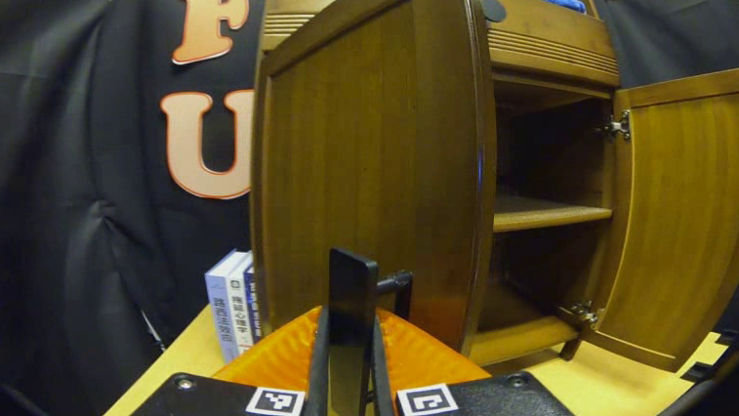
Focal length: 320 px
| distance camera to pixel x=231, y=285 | 243 mm |
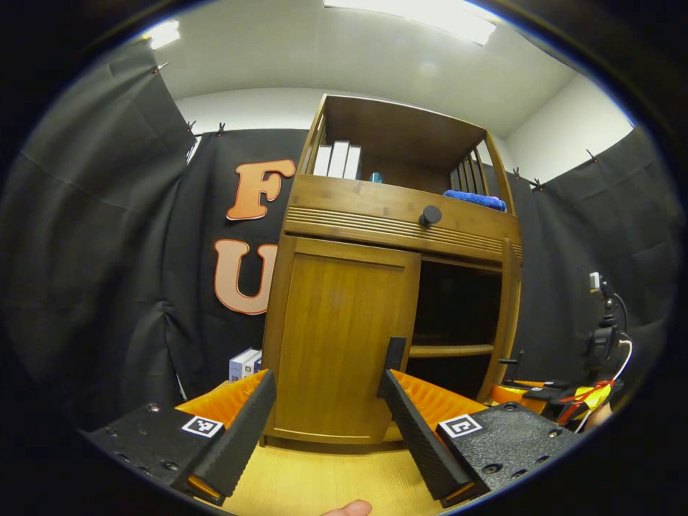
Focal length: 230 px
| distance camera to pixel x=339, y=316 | 421 mm |
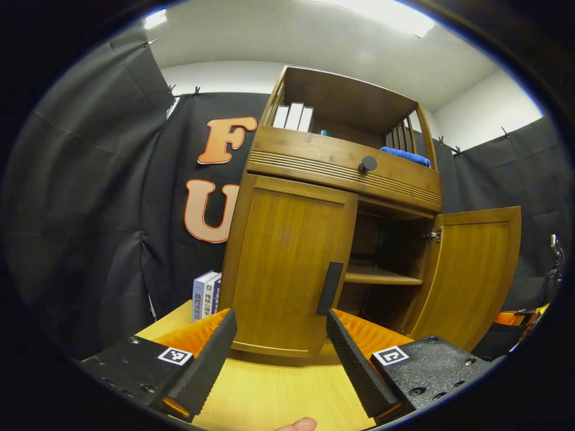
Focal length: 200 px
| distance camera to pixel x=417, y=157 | 491 mm |
